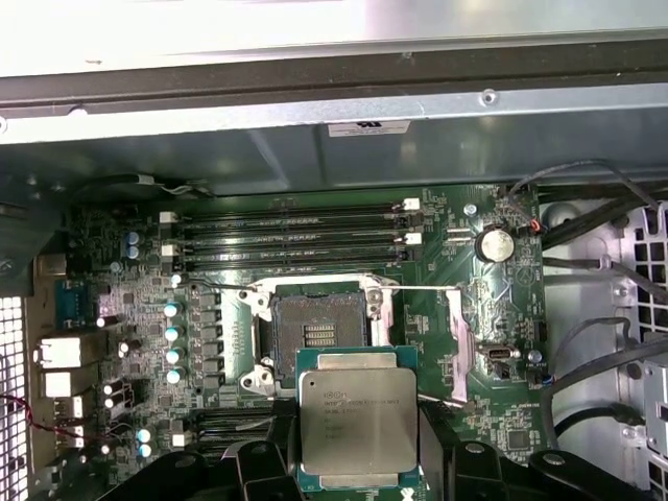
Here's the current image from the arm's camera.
Is the spot at pixel x=447, y=451 farther from the camera than the cpu cover at pixel x=456, y=339, or is it the other way around?
the cpu cover at pixel x=456, y=339
What's the depth to the spot at pixel x=218, y=186? [cm] No need to be exact.
roughly 24 centimetres
Camera-to-spot at pixel x=281, y=327 range? [cm] No need to be exact.
roughly 26 centimetres
